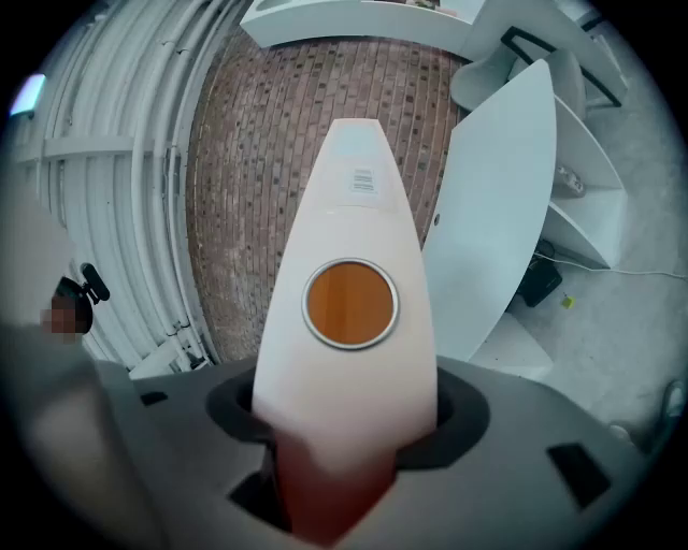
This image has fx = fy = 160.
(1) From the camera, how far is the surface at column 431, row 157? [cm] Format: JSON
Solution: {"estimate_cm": 64.8}
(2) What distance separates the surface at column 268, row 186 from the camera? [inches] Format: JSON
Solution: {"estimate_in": 33.1}
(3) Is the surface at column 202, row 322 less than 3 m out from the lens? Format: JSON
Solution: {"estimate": true}
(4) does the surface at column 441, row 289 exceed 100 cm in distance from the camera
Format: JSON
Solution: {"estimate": false}
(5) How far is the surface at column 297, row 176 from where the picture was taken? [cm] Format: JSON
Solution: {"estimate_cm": 79.9}
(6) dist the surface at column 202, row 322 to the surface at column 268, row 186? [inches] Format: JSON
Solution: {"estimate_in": 68.8}
